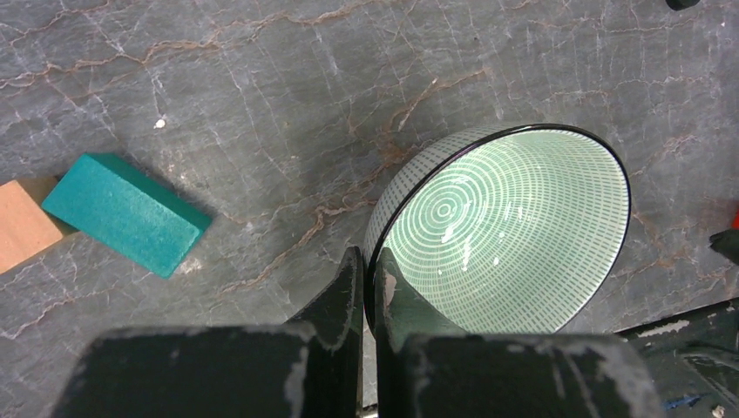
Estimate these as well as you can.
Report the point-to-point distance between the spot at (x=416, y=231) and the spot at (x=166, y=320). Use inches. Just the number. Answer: 4.8
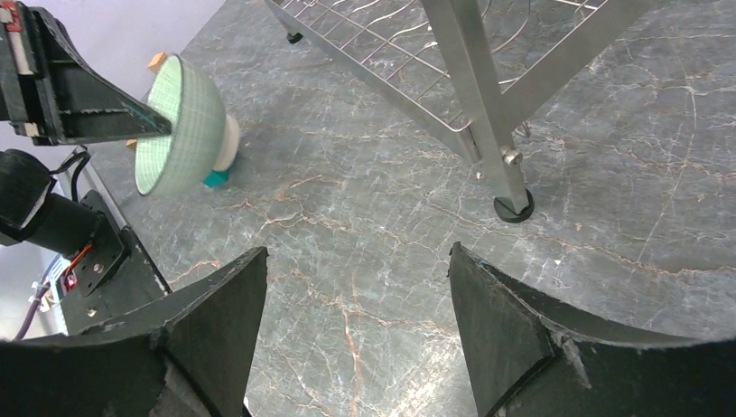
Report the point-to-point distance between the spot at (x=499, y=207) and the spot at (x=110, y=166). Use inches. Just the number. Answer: 23.2
